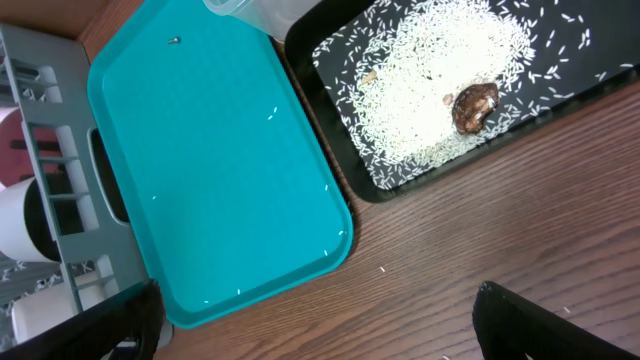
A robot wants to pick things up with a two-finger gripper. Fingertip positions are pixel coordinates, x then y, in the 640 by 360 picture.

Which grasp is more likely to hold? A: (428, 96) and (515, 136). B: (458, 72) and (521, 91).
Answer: A

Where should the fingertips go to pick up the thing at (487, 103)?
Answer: [[445, 97], [503, 121]]

